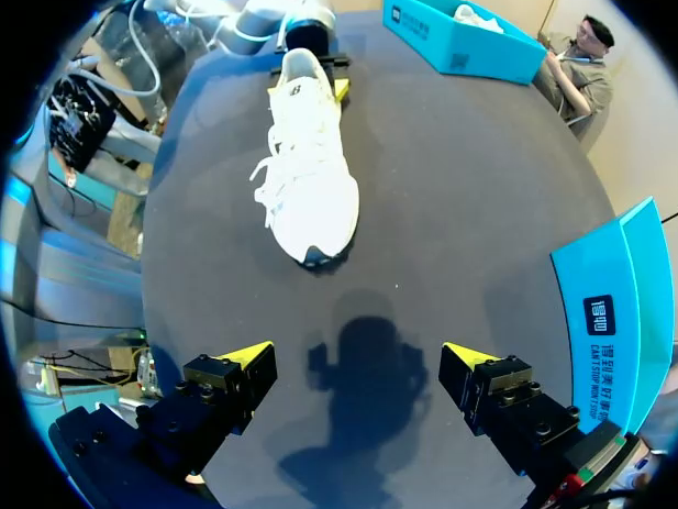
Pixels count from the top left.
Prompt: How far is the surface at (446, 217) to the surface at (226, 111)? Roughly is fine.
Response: 18 inches

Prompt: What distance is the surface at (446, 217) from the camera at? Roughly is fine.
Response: 10 inches

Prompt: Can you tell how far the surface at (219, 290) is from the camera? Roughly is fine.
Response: 11 inches

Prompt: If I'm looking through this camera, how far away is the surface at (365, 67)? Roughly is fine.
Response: 14 inches

